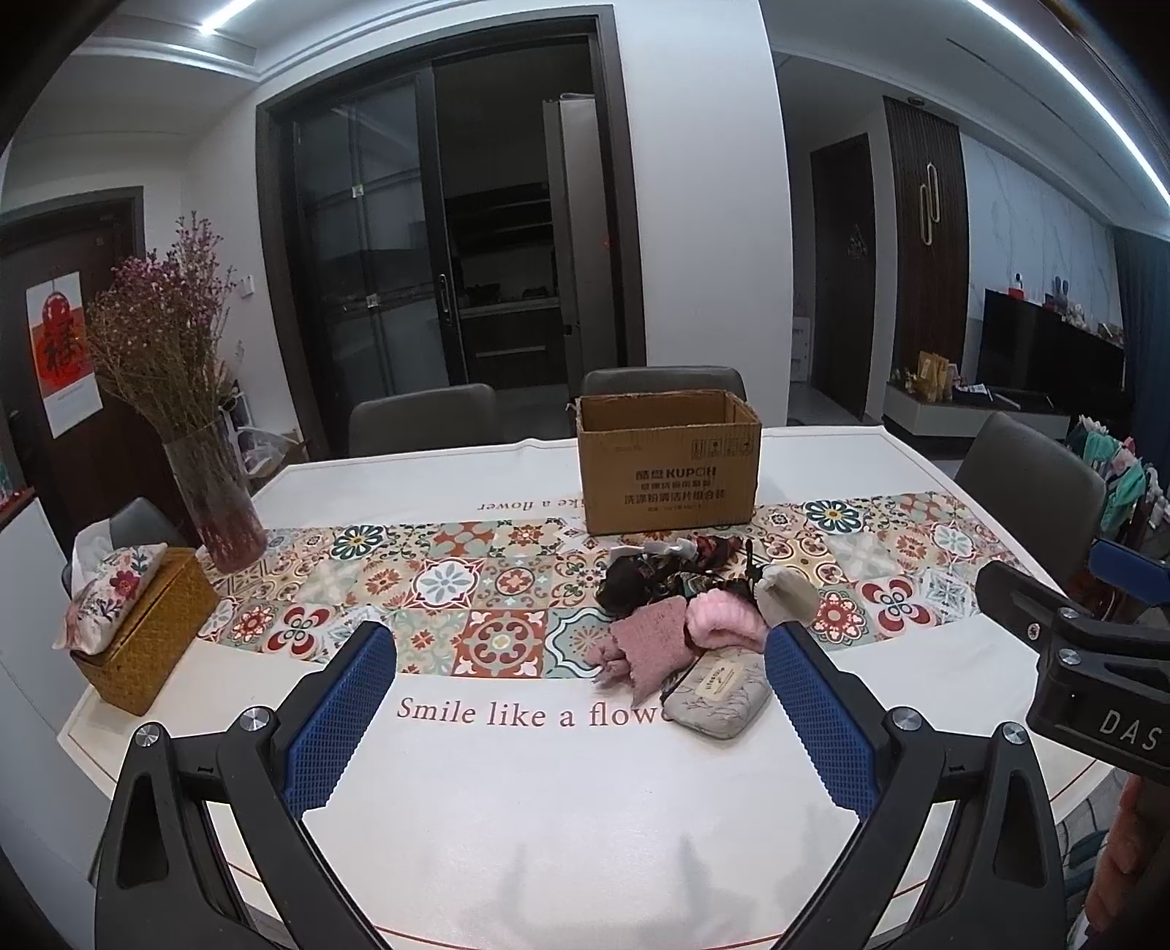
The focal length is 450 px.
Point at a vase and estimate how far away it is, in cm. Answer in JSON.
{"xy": [205, 463], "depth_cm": 51.4}
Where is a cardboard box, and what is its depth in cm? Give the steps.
Location: (664, 460)
Opposite edges: (580, 466), (758, 456)
Apparent size = √((758 − 580)² + (466 − 456)²) = 178 px
Actual size ≈ 22.5 cm
Depth = focal length × actual size ÷ apparent size = 450 × 22.5 ÷ 178 = 56.9 cm
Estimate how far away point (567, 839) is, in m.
0.26
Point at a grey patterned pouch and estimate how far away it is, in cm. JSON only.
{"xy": [721, 694], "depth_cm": 34.7}
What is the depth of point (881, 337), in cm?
231.4
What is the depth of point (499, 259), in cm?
335.0
